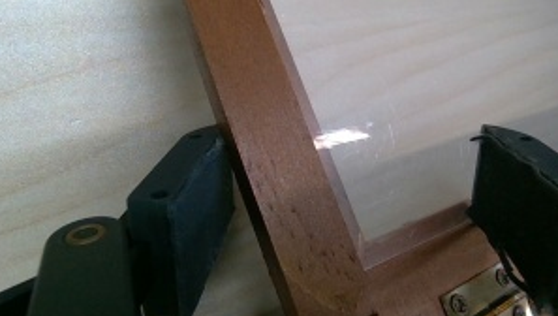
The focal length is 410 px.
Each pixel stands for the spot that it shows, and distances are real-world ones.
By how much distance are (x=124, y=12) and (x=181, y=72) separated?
0.023 metres

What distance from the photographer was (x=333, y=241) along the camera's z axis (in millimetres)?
85

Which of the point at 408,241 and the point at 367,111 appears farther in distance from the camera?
the point at 367,111

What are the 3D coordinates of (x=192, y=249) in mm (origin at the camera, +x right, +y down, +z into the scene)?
(-15, 16, 75)

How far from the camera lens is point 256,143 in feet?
0.286

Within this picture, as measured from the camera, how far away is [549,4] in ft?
0.667

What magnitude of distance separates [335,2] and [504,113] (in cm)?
9.4

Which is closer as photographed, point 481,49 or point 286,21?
point 286,21

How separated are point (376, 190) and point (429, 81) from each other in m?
0.054

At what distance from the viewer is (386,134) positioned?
0.487 ft

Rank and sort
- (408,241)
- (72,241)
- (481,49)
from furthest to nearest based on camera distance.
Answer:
(481,49) > (408,241) > (72,241)

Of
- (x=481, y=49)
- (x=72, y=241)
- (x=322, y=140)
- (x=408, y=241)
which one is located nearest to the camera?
(x=72, y=241)

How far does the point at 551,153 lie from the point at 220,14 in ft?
0.253

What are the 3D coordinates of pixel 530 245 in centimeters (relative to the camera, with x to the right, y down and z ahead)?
(4.6, 1.6, 7.2)

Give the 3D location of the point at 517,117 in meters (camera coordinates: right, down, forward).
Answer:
(0.111, -0.019, 0.178)

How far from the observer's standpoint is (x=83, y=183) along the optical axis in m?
0.111

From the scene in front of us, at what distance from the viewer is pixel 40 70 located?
0.110 meters

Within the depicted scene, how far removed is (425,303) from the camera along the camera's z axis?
0.283 feet

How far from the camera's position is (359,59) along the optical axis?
0.149 meters

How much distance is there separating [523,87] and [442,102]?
5.6 centimetres

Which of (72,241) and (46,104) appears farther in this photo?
(46,104)

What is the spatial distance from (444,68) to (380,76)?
3.5 centimetres

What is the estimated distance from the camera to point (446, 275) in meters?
0.090
